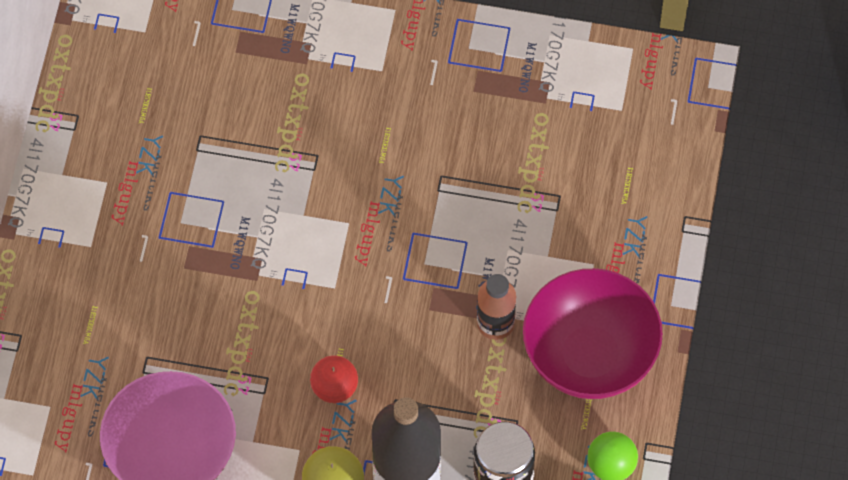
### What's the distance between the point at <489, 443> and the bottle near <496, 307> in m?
0.19

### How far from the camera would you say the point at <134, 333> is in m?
4.56

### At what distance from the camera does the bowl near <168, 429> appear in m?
4.49

